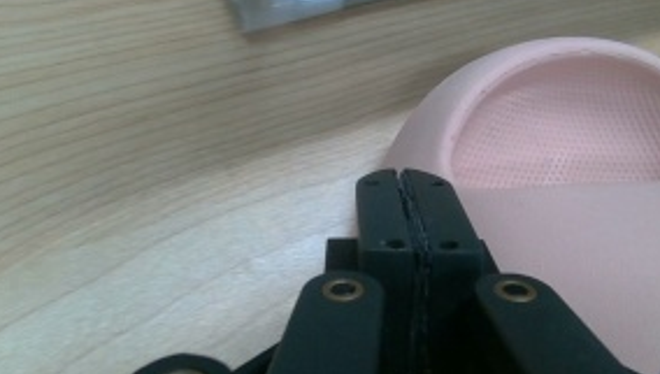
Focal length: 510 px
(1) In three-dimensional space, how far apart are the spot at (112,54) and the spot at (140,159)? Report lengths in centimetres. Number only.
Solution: 3.6
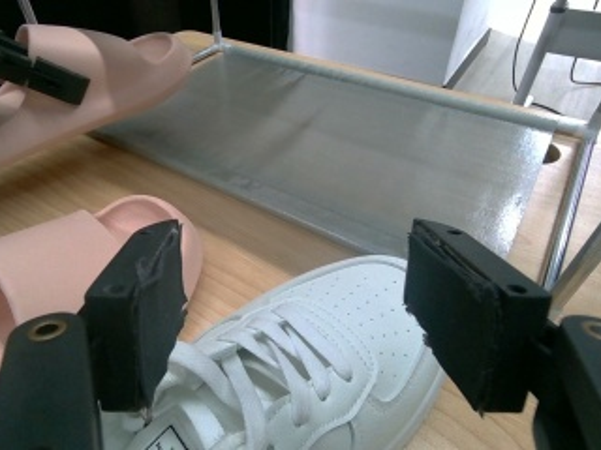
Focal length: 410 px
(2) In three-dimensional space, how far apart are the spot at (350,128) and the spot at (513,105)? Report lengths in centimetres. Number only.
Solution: 18.2
